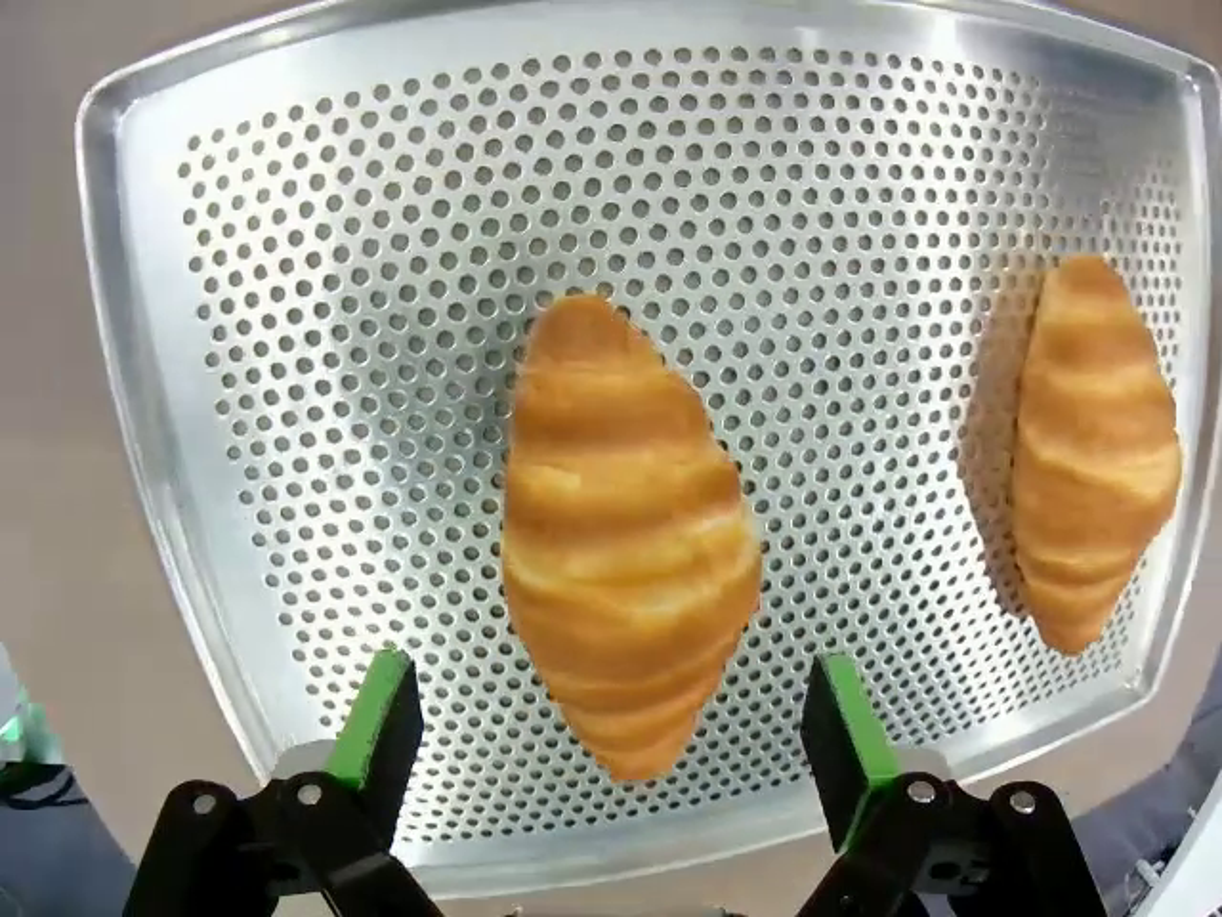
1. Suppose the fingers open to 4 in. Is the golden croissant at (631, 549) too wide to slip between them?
no
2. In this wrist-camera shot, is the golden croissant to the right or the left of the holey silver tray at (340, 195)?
right
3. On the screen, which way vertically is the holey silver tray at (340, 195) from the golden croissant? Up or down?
up
